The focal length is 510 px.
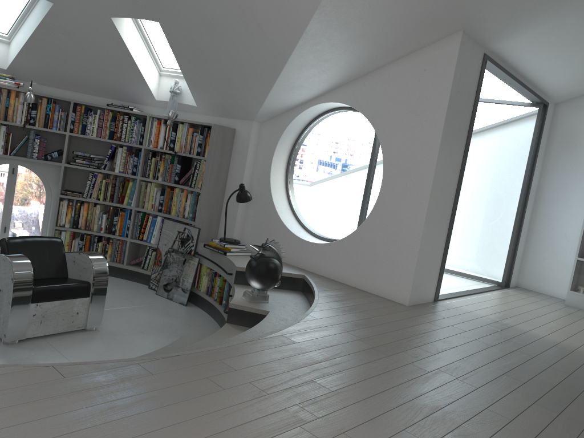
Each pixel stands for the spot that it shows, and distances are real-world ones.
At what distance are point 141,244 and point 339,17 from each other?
13.1ft

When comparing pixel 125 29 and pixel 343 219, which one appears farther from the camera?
pixel 343 219

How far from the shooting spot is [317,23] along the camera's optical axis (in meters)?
3.94

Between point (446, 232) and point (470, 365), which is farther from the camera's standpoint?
point (446, 232)

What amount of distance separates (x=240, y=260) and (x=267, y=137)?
1506 millimetres

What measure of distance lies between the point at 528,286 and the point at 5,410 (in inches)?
253

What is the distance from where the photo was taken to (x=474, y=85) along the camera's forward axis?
472 cm

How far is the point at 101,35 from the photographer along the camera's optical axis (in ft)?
17.9

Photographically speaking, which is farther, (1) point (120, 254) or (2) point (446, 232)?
(1) point (120, 254)

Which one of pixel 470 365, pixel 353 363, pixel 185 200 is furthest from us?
pixel 185 200

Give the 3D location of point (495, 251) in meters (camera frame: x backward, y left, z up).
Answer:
(-26.85, -10.80, -2.52)

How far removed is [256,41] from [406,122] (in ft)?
5.06

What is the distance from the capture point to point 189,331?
488 cm

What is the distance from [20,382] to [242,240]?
13.1 feet

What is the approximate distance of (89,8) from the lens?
515 centimetres

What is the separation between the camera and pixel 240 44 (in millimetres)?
4658

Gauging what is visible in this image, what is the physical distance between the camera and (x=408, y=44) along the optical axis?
4.48 metres

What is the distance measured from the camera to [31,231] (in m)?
30.1

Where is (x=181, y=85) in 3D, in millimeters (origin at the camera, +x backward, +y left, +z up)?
(-6205, 1362, 1448)

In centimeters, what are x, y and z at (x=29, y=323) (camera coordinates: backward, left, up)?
(-397, 206, -94)

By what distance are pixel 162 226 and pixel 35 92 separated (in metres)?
2.27

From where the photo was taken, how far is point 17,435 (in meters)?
1.68

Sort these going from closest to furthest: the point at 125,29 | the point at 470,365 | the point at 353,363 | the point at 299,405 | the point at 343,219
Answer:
the point at 299,405, the point at 353,363, the point at 470,365, the point at 125,29, the point at 343,219
